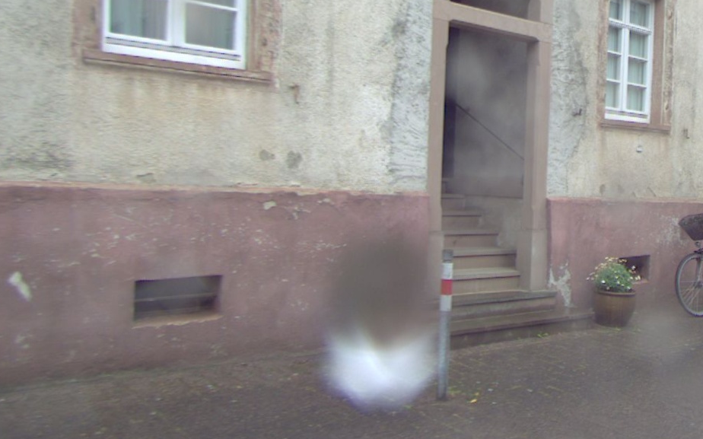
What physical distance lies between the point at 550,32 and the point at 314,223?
3241mm

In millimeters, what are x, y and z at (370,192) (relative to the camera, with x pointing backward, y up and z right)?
(-6126, 215, 166)

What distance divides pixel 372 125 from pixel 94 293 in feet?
7.75

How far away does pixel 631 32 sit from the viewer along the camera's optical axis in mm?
8367

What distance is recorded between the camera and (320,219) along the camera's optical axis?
5.98 m

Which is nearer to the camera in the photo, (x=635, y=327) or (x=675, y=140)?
(x=635, y=327)

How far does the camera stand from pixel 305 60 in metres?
5.89

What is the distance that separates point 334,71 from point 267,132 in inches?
29.3

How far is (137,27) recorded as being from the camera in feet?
18.9

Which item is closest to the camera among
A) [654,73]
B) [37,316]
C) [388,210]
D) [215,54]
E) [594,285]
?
[37,316]

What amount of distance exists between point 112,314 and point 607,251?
4.92m

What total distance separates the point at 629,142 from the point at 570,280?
173cm

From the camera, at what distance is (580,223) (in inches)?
296

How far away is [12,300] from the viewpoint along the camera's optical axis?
4.98m

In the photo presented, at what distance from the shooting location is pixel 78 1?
16.6 feet

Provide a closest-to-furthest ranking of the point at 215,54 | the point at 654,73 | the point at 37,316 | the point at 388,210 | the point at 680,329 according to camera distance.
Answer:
1. the point at 37,316
2. the point at 215,54
3. the point at 388,210
4. the point at 680,329
5. the point at 654,73

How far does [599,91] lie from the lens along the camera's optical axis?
7.67 metres

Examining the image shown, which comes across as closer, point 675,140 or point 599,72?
point 599,72

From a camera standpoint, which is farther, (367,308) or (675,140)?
(675,140)

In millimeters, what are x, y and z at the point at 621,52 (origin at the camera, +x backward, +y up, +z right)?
(-8158, 1836, 3084)

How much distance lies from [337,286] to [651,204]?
4114 millimetres

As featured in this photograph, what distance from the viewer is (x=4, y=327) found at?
4.99 metres

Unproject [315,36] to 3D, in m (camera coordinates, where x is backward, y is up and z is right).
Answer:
(-5.95, 1.37, -0.26)
